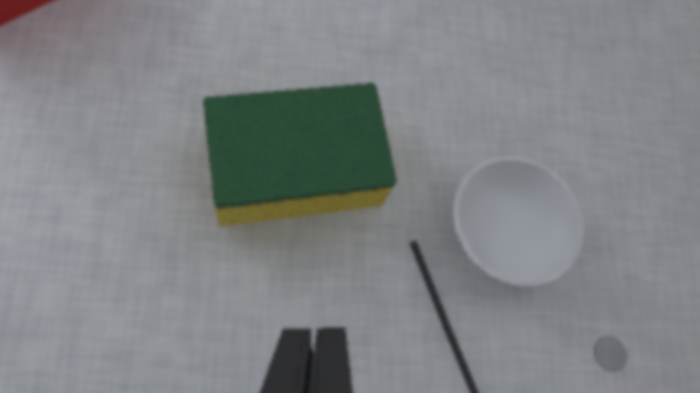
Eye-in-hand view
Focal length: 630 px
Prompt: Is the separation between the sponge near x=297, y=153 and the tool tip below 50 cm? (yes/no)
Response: yes

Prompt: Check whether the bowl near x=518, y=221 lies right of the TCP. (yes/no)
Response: yes

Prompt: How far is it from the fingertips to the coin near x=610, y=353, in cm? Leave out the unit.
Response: 29.4

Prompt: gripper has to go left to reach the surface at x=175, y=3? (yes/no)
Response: yes

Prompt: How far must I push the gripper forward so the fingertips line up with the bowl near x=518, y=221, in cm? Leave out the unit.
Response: 25.2

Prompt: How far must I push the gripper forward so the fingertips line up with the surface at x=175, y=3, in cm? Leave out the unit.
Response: 31.1

